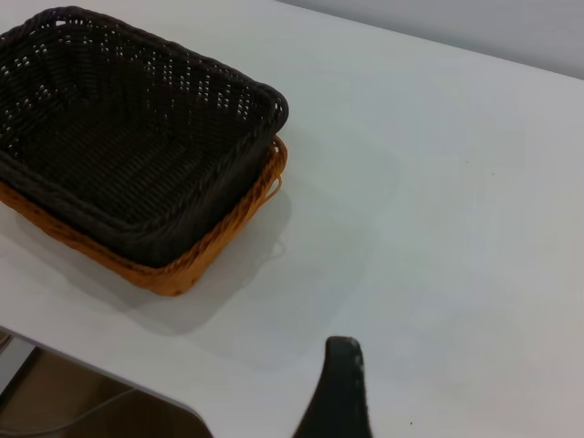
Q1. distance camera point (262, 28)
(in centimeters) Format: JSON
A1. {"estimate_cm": 76.6}

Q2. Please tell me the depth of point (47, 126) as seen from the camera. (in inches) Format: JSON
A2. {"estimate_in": 24.2}

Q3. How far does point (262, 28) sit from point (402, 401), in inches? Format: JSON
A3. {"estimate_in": 20.7}

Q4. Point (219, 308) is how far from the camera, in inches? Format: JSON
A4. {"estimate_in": 20.6}

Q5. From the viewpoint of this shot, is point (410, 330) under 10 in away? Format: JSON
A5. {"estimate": false}

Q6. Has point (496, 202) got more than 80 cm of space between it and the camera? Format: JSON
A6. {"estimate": false}

